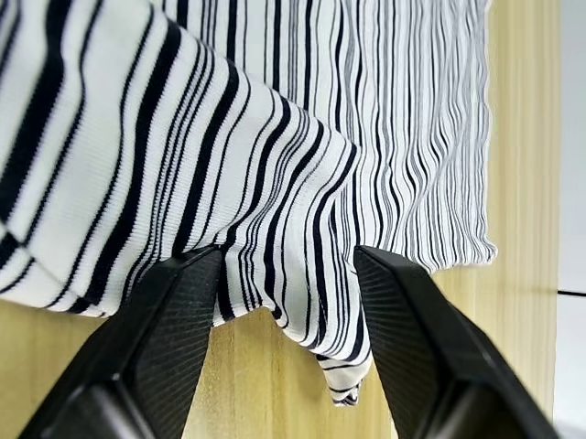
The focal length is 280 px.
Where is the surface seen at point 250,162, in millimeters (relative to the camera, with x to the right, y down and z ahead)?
(-16, -29, 109)

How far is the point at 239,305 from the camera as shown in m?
0.100

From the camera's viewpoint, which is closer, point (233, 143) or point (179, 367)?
point (179, 367)

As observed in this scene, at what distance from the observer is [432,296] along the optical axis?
0.063m

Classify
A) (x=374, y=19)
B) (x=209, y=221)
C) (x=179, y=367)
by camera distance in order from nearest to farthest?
(x=179, y=367)
(x=209, y=221)
(x=374, y=19)

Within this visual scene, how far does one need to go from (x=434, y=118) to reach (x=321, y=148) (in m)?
0.140

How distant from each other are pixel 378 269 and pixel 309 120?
0.209ft

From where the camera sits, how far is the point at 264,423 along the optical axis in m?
0.121

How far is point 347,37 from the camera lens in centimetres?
12.9

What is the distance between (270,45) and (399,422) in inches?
4.90

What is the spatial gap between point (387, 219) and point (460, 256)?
0.388ft

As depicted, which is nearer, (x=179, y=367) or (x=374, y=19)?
(x=179, y=367)

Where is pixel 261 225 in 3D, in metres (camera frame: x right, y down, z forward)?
(-0.011, -0.004, 0.100)

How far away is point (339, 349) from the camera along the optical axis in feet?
0.399

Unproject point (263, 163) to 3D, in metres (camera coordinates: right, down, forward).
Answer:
(-0.011, -0.028, 0.108)

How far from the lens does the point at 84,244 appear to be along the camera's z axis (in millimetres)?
76

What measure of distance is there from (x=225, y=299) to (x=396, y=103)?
0.151 metres

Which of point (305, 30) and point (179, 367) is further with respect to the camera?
point (305, 30)

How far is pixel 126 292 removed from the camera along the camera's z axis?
7.7 cm

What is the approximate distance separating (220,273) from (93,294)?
0.036m

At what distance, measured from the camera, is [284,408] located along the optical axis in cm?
12.8

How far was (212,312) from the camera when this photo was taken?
0.094 metres

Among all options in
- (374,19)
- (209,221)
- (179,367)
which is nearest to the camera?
(179,367)
